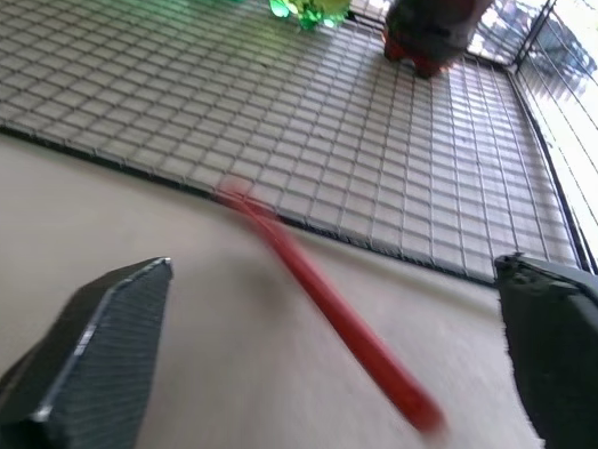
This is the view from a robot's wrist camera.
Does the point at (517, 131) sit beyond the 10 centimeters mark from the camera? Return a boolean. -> True
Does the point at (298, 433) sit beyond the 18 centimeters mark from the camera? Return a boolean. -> False
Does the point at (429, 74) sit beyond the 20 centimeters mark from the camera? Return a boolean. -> True
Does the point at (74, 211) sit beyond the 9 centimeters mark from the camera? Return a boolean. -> True
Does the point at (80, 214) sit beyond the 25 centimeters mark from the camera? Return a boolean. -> False
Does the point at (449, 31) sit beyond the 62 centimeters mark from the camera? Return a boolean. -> False
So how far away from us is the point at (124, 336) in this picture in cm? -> 7.5 centimeters.
